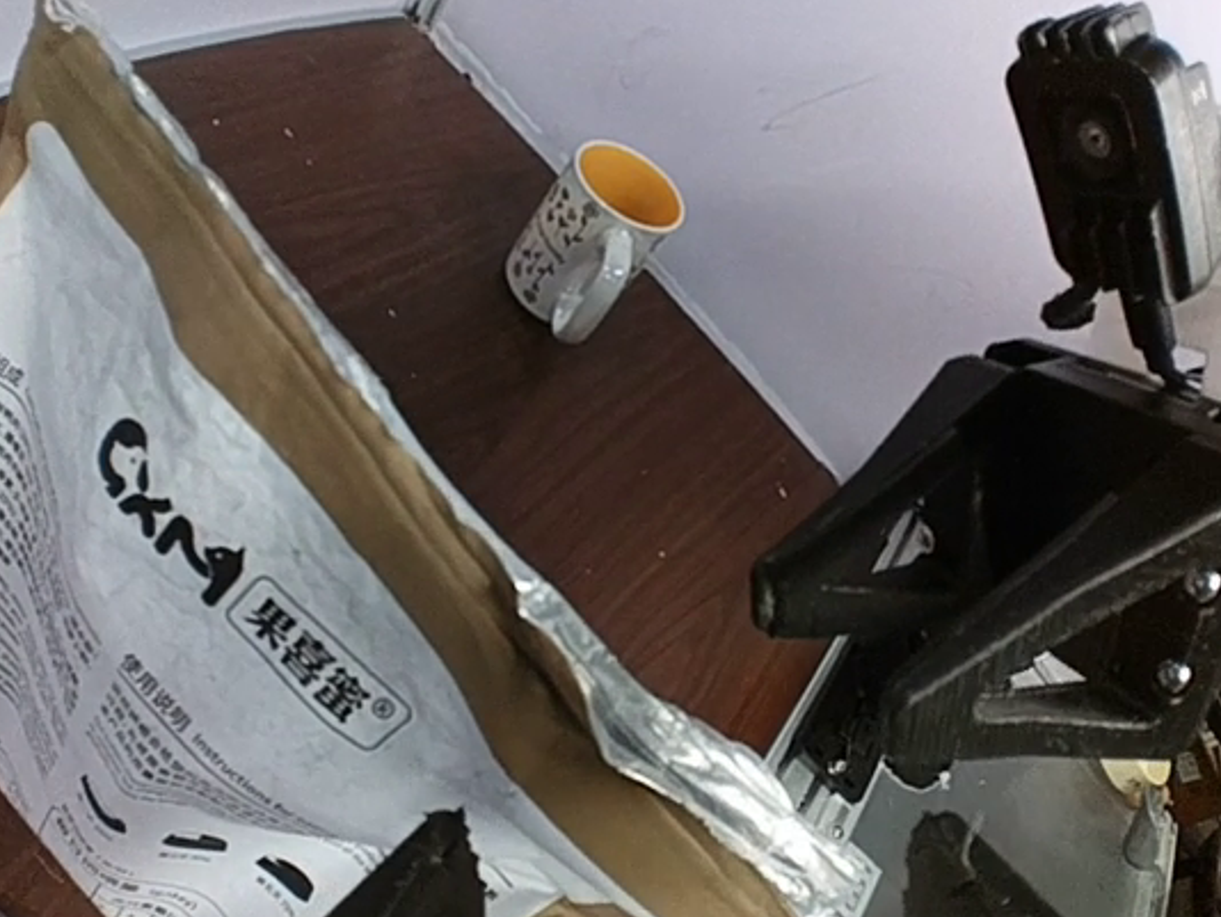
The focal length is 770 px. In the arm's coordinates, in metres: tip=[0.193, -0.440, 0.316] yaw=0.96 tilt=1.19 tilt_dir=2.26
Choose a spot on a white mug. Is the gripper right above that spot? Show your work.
White mug: pixel (609, 238)
Spot straight below the gripper: (327, 907)
Offset right in the picture ~ 0.054 m
Offset up in the picture ~ 0.390 m
Picture right, in the arm's axes = (cos(yaw), sin(yaw)) = (cos(0.96), sin(0.96)) = (0.574, 0.819)
Picture up, in the arm's axes = (-sin(yaw), cos(yaw)) = (-0.819, 0.574)
Move = offset right * picture right + offset up * picture up = 0.054 * (0.574, 0.819) + 0.390 * (-0.819, 0.574) = (-0.288, 0.268) m
New position = tip + move = (0.193, -0.440) + (-0.288, 0.268) = (-0.095, -0.172) m
Distance to move = sqrt((-0.288)**2 + 0.268**2) = 0.393 m
Lined up (within 0.02 m)? 0.393 >= 0.02, so no
